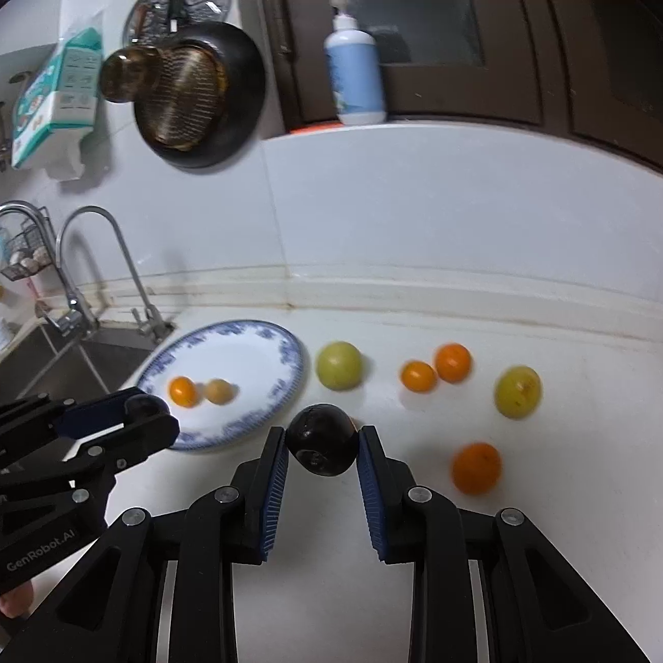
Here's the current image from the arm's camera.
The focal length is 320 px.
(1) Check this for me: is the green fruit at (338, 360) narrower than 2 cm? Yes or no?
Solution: no
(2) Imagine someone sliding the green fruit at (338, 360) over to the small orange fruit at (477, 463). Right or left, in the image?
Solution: right
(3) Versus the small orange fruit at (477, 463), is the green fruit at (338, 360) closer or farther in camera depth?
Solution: farther
